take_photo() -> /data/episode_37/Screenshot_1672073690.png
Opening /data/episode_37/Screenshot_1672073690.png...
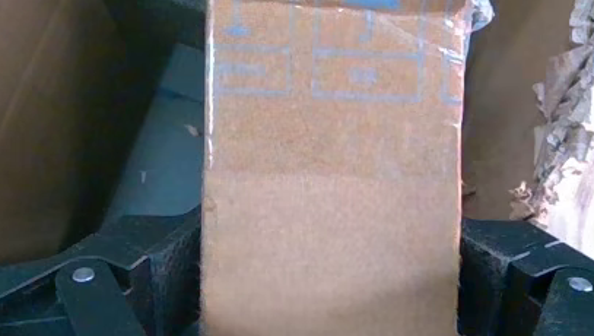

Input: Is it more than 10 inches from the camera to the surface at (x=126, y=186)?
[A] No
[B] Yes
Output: B
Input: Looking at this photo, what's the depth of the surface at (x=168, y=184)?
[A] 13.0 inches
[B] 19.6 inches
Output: B
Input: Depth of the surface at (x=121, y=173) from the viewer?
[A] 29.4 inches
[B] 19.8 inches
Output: B
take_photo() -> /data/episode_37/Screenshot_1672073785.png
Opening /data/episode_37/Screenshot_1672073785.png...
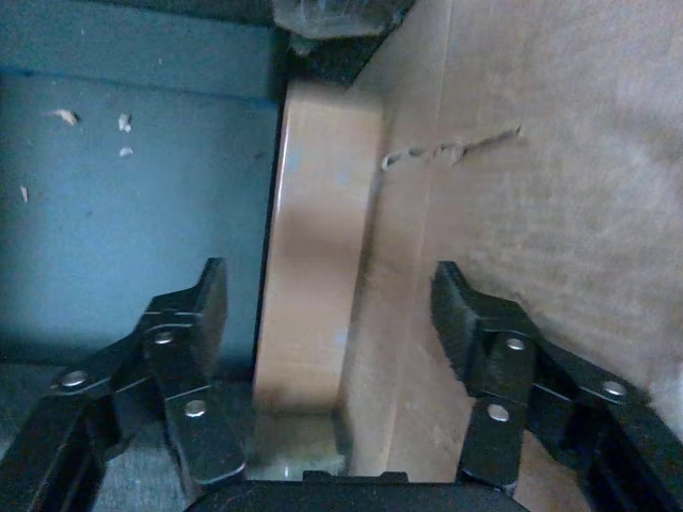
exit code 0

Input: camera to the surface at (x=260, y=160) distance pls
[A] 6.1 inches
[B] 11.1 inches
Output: B
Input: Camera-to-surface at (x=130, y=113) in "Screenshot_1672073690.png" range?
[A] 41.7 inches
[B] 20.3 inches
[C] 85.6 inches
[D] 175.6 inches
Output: B
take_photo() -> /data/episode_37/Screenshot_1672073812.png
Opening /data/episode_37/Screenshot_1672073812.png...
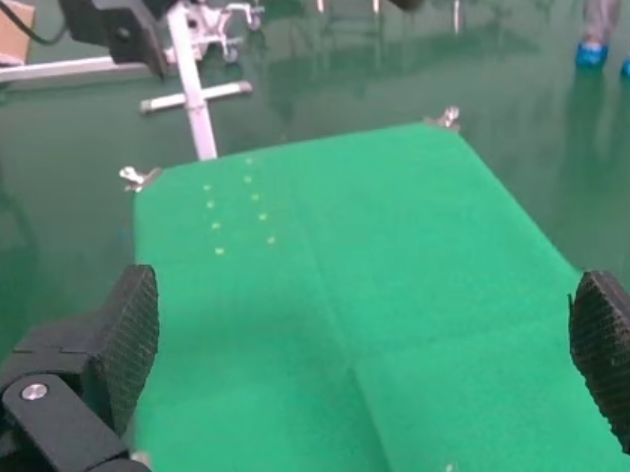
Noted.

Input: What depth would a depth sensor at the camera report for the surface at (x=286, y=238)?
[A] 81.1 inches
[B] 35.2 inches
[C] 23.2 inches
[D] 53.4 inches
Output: B
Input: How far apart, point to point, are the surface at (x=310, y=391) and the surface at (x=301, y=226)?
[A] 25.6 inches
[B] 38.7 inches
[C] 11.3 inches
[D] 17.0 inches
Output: C
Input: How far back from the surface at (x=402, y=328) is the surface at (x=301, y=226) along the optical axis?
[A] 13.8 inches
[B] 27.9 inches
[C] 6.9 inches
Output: C
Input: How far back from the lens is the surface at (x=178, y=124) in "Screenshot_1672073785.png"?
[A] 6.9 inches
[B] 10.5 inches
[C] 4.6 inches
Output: B
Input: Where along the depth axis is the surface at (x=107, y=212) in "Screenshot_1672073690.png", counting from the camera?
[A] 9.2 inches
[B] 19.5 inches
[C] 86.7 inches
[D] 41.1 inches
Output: B
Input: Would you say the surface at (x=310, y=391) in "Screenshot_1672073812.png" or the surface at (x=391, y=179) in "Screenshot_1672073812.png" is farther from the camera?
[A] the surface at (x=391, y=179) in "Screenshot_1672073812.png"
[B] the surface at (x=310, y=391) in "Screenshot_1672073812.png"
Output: A
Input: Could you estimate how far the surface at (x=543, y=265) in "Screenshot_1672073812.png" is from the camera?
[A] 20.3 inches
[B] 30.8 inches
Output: B
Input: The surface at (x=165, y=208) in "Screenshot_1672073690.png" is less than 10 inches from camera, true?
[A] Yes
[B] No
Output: B
